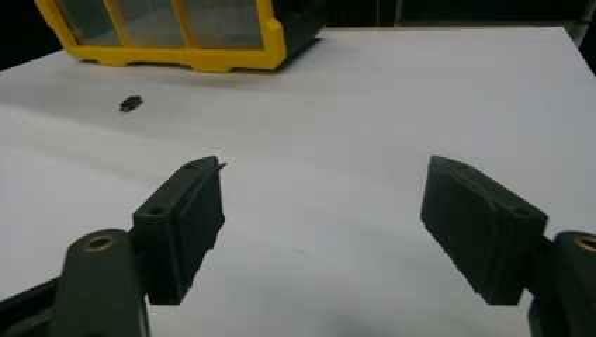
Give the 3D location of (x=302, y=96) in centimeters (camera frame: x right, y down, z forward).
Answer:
(0.5, -7.1, 30.3)

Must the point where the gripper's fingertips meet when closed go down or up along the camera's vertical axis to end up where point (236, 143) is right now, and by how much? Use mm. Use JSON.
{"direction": "up", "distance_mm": 26}

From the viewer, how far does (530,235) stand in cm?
6.7

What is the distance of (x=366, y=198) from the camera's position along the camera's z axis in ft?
0.600

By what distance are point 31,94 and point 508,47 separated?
0.591 m

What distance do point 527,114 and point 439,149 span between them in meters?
0.086

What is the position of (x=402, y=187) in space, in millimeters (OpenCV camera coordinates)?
(64, 12, 187)

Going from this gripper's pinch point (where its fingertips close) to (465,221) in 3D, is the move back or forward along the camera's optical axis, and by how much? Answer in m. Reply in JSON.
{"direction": "back", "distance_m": 0.033}

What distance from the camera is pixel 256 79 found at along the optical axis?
0.351 meters

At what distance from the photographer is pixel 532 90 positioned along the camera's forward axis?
26.1cm

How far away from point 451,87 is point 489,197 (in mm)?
243

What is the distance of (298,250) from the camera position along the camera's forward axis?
15.9 centimetres

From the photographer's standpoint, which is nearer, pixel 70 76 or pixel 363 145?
pixel 363 145

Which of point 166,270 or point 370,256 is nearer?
point 166,270

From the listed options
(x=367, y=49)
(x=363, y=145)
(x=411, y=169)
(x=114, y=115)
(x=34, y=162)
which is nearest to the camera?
(x=411, y=169)

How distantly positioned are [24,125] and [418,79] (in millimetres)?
413

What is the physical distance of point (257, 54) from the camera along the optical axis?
1.124 feet

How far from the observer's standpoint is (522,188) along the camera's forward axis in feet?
0.574

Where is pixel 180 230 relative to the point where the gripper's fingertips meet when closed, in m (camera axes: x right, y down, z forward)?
(-0.035, 0.008, -0.043)

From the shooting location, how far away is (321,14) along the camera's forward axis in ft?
1.334

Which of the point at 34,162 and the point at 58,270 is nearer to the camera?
the point at 58,270

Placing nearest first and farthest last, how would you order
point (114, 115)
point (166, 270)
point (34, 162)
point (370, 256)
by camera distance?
1. point (166, 270)
2. point (370, 256)
3. point (34, 162)
4. point (114, 115)

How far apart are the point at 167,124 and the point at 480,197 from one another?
27.7cm

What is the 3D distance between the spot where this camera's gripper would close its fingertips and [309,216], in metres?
0.068

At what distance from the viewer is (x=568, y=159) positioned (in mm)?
190

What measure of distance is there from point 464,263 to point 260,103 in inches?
9.87

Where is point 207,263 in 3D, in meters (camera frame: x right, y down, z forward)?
(-0.047, 0.049, 0.158)
